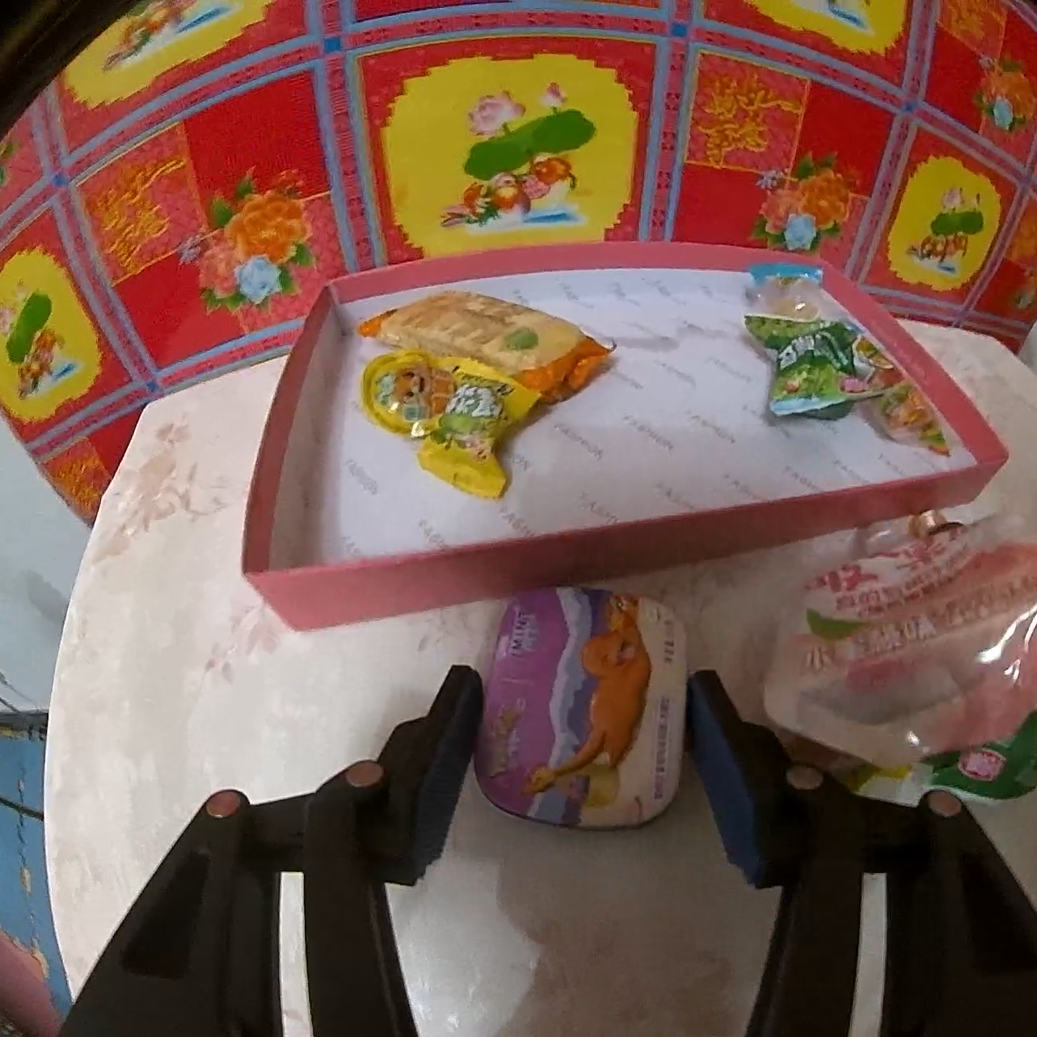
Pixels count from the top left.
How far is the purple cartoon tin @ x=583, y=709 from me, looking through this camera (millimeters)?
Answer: 106 millimeters
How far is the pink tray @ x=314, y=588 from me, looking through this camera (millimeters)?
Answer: 114 millimeters
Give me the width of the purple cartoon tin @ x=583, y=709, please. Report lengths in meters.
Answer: 0.047 meters
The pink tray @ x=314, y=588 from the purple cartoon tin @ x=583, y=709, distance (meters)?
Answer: 0.074 meters
